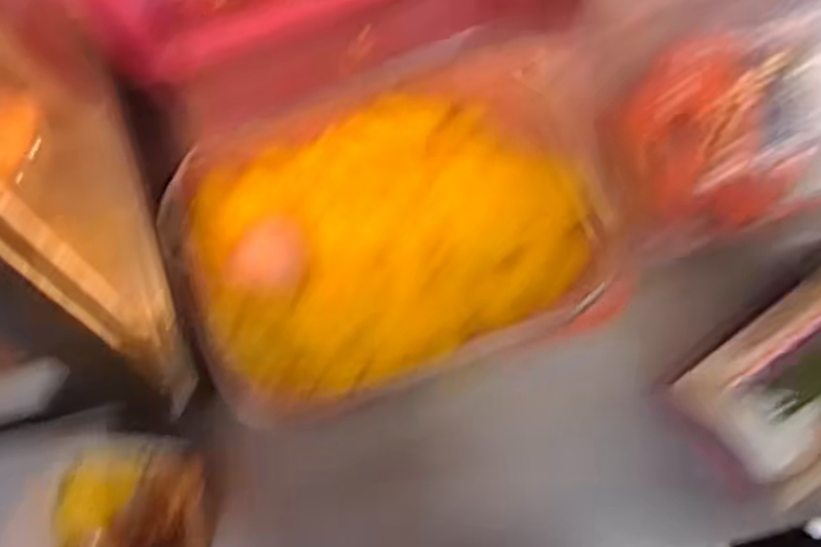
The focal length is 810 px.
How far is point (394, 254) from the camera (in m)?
0.56
